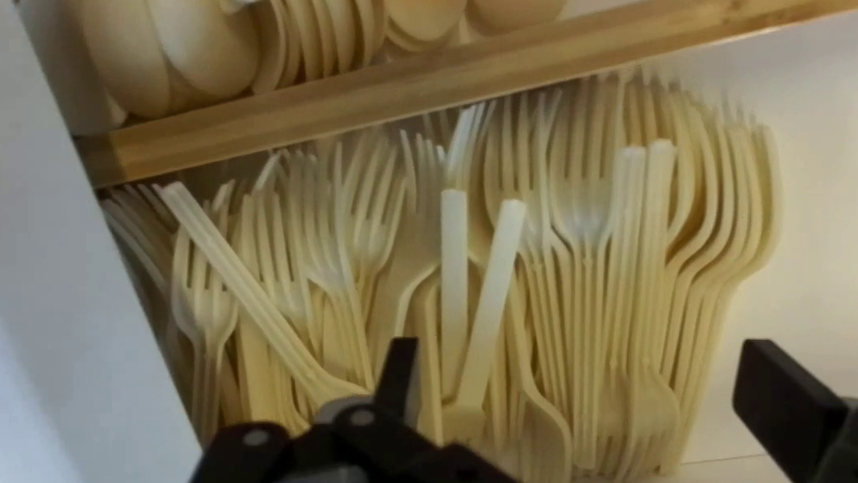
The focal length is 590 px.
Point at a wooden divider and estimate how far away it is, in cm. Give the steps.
Location: (461, 73)
Endpoints: (479, 41), (492, 97)
Span in the image = √((492 - 479)² + (97 - 41)²) = 57 px
Physical span ≈ 1.6 cm
Depth = focal length · physical span / span in the image = 590 · 1.6 / 57 = 16.6 cm
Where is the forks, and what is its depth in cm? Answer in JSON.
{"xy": [586, 242], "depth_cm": 22.1}
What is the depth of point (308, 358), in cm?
24.6
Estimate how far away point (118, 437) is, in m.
0.14
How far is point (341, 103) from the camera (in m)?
0.18
